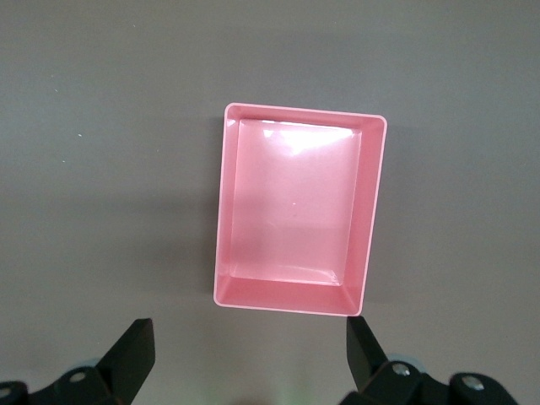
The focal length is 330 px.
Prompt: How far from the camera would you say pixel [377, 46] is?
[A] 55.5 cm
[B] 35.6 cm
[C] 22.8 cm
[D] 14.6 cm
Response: [A]

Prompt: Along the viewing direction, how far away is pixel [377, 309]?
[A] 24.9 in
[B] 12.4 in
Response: [A]

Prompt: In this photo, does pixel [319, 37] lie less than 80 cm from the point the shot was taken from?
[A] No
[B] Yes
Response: [B]

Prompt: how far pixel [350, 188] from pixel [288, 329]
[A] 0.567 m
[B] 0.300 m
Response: [B]

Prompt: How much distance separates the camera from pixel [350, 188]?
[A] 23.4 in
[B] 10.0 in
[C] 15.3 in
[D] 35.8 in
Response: [A]

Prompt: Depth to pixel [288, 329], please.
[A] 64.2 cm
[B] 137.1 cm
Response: [A]

